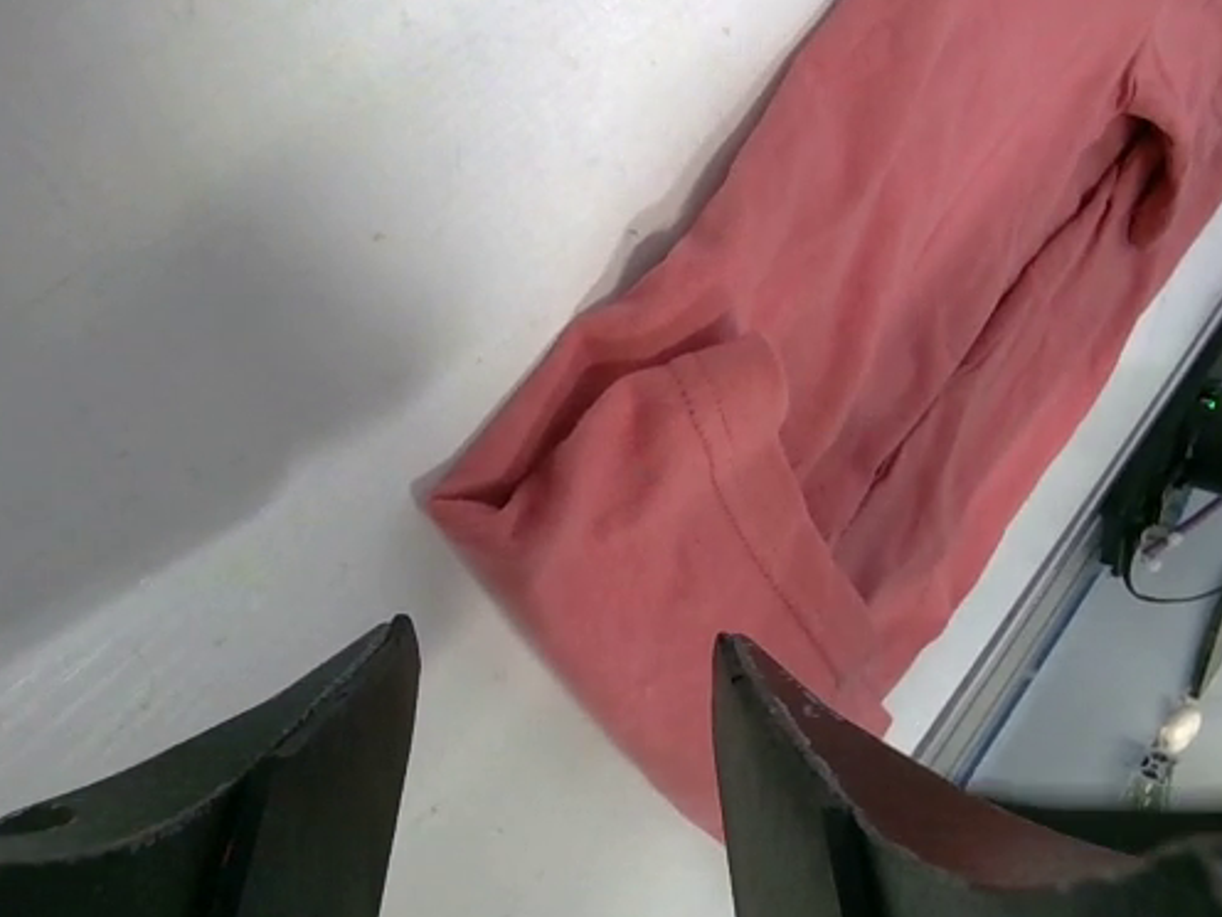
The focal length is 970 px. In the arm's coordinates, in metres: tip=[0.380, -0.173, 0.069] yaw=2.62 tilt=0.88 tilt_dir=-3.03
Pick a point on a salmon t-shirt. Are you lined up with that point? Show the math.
Salmon t-shirt: pixel (755, 491)
Where the gripper would land if lowered vertically: (363, 541)
Error right in the picture ≈ 0.091 m
Error up in the picture ≈ -0.006 m (measured in the arm's xy plane; from this camera angle, the point appears above the landing spot)
Picture right, in the arm's axes = (cos(yaw), sin(yaw)) = (cos(2.62), sin(2.62)) = (-0.867, 0.498)
Picture up, in the arm's axes = (-sin(yaw), cos(yaw)) = (-0.498, -0.867)
Move = error right × picture right + error up × picture up = 0.091 × (-0.867, 0.498) + (-0.006) × (-0.498, -0.867) = (-0.076, 0.051) m
Target = tip + move = (0.380, -0.173) + (-0.076, 0.051) = (0.304, -0.122) m
Length of the move = √((-0.076)² + 0.051²) = 0.092 m
Lined up (within 0.02 m)? 0.092 ≥ 0.02, so no
